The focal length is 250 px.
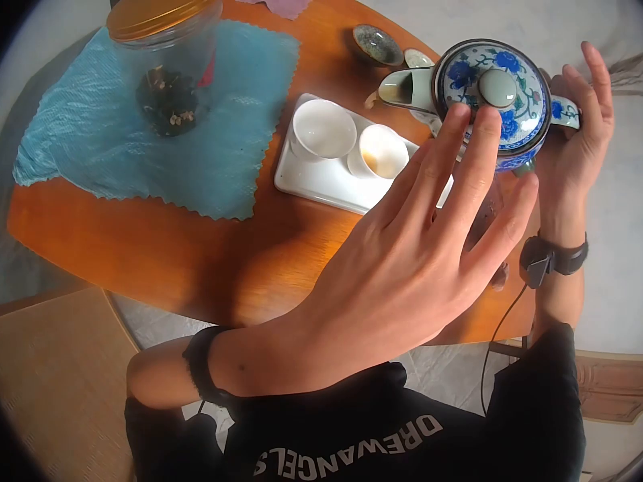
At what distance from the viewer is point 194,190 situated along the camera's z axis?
219 mm

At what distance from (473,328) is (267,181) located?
1.405ft

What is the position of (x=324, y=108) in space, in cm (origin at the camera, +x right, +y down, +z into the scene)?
(0.1, -12.7, 21.3)

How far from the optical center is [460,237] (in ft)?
0.345

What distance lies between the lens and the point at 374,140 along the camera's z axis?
22.9 centimetres

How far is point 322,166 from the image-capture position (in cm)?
26.9

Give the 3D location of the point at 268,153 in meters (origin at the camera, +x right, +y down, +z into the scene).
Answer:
(-0.058, -0.093, 0.249)

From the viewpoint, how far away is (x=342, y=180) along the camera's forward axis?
27.7cm

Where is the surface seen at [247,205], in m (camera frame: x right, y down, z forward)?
(-0.074, -0.035, 0.239)

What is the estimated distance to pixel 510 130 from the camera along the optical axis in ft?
0.343

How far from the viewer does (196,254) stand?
0.222 metres

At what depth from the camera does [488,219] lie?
14.84 inches

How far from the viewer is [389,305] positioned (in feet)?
0.390
